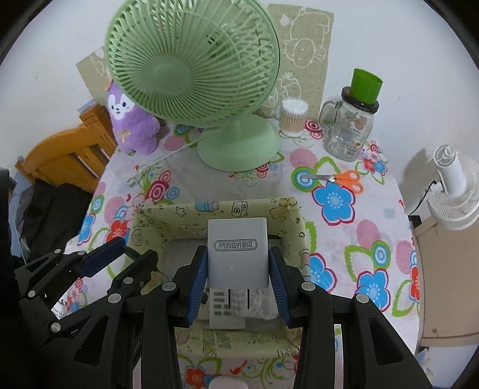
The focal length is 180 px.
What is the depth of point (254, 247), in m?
0.111
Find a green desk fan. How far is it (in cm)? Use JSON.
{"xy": [236, 143], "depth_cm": 34.6}
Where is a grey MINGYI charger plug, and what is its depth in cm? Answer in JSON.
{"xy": [237, 239], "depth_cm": 11.4}
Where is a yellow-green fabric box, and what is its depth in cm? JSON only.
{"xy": [185, 214], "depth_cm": 20.3}
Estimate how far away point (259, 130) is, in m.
0.360
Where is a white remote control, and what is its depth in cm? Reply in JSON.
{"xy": [223, 311], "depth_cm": 19.6}
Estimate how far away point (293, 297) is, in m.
0.069
